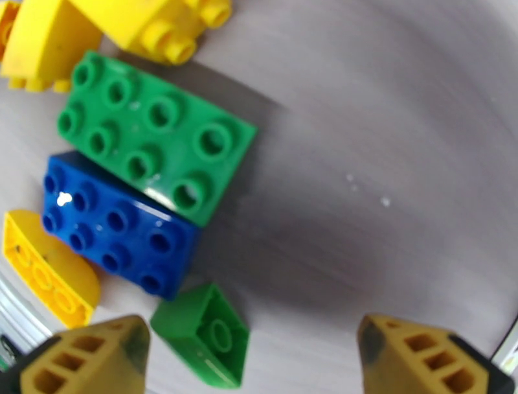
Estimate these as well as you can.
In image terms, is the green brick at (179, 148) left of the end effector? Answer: yes
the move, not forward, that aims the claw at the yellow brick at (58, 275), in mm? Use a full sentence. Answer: The planar move that aligns the end effector with the yellow brick at (58, 275) is 84 mm to the left and 18 mm up.
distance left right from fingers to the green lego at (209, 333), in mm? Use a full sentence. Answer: Lining my fingers up with the green lego at (209, 333) takes a sideways move of 19 mm to the left.
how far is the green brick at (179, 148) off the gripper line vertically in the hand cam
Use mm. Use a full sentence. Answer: In the gripper's frame, the green brick at (179, 148) sits relative to its pointing line, up or down, at 64 mm up.
